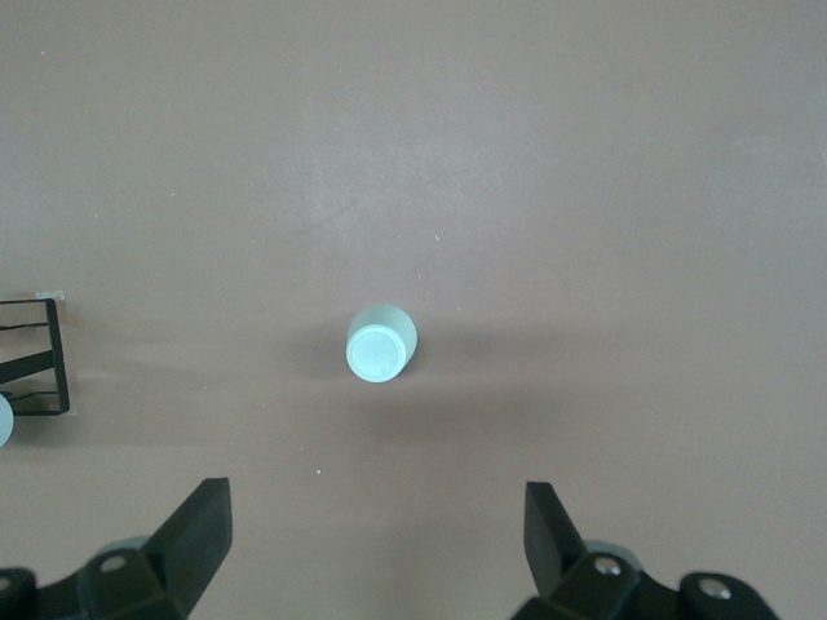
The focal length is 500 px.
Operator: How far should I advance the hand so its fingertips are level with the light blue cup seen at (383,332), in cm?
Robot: 30.7 centimetres
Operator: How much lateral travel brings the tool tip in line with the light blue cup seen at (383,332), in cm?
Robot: 1.8 centimetres to the left
